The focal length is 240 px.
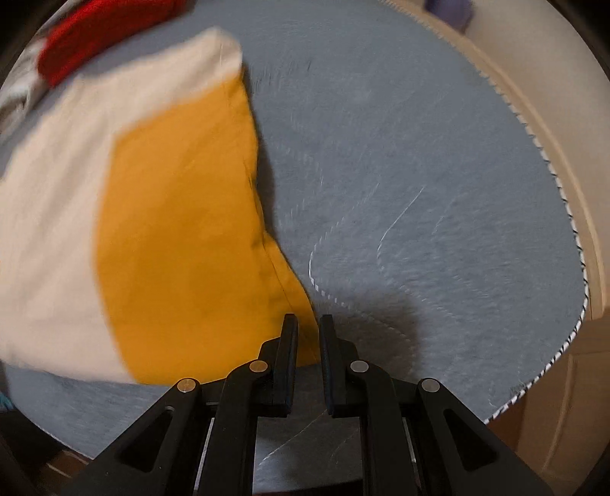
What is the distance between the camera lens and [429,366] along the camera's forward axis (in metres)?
0.141

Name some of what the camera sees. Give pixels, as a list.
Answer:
- garment (171, 228)

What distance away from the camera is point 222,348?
0.123m

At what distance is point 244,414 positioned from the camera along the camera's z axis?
56 mm

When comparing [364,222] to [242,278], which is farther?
[364,222]

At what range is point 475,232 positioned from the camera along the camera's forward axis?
0.173 meters

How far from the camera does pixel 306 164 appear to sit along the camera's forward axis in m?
0.172

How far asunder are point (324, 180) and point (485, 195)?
0.176 meters

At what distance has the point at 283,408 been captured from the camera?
0.219 ft

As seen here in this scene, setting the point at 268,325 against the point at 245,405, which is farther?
the point at 268,325

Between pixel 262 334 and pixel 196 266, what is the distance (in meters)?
0.056

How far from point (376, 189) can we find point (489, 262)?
4.96 inches

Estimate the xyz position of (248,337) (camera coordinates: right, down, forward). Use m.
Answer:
(-0.033, 0.046, 0.127)

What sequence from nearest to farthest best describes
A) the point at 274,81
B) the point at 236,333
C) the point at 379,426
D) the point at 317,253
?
the point at 379,426 → the point at 236,333 → the point at 317,253 → the point at 274,81

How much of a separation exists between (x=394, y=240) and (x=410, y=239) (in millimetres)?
14

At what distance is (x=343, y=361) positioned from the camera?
85mm

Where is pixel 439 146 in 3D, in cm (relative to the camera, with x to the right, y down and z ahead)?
(13.8, -11.5, 19.5)

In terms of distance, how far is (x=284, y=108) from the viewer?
0.191 m
